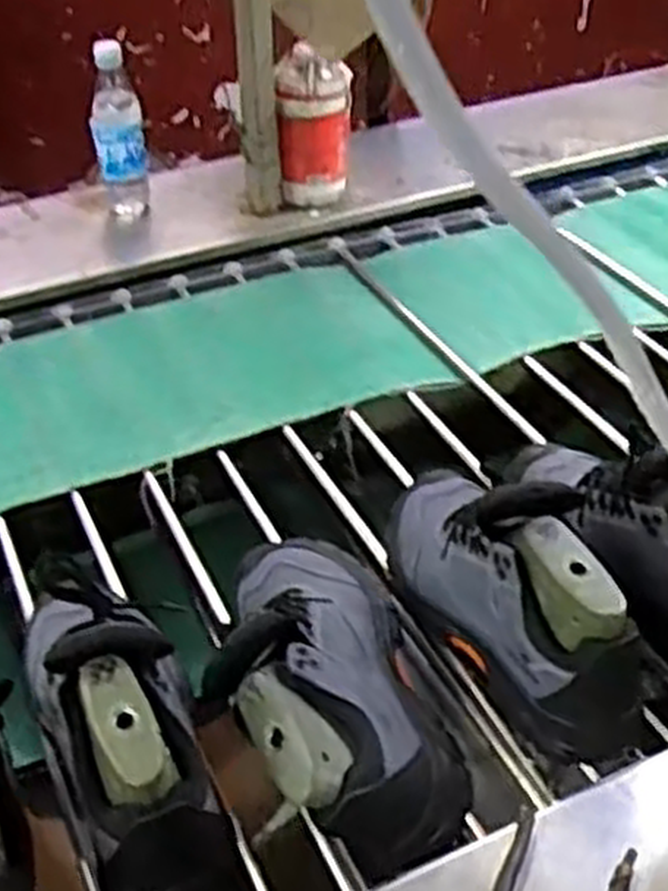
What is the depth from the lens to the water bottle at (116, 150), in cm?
137.3
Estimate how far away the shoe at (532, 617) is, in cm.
80.9
